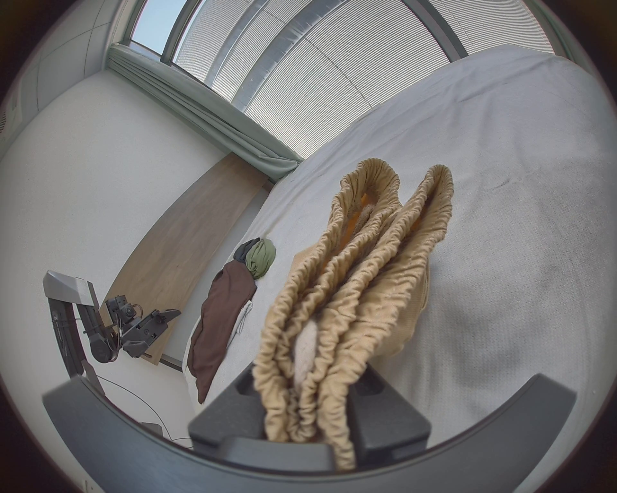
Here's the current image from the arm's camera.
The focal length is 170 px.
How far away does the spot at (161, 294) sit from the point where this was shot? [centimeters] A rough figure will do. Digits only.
66
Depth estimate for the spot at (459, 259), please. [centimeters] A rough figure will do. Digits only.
12
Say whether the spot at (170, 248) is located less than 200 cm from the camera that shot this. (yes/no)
Yes.
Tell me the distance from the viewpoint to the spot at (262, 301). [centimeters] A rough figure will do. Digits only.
36
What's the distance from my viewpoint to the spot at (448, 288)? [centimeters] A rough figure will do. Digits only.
12
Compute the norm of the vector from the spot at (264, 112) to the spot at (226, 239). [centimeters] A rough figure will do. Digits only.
95
